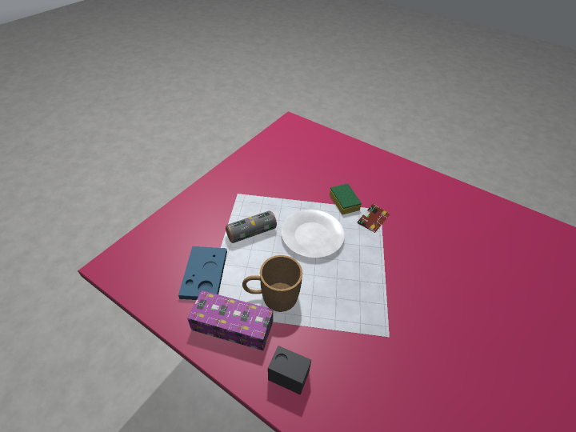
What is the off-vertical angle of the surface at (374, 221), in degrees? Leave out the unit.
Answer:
82
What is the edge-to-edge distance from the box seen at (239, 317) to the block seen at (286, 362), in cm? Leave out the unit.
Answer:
3.5
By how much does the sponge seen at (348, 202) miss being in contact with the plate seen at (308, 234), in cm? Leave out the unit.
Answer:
3.7
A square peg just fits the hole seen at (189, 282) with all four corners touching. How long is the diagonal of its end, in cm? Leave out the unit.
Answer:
1.9
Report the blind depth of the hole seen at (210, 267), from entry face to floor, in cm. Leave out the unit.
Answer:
0.3
